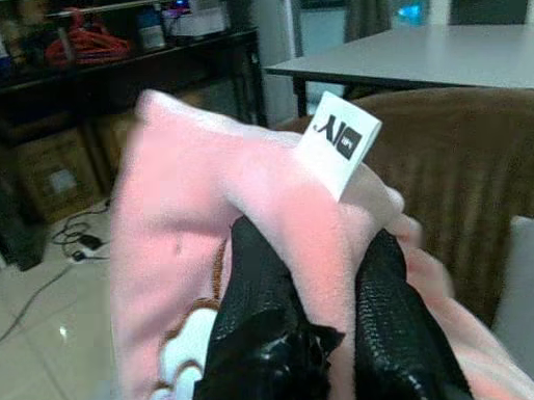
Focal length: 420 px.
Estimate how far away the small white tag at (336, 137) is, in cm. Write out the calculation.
Physical span ≈ 1.3 cm
Opposite edges: (315, 175), (355, 106)
Span in the image = √((355 − 315)² + (175 − 106)²) = 80 px
Distance from the camera = focal length × physical span / span in the image = 420 × 1.3 / 80 = 6.8 cm
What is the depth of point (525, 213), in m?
0.571
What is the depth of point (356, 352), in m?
0.060
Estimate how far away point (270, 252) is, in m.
0.070
